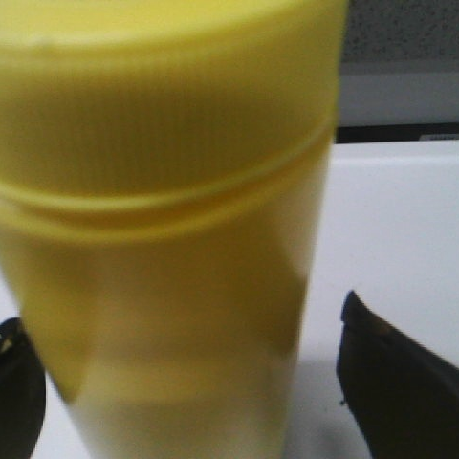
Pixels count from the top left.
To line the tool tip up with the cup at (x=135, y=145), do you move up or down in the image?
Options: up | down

up

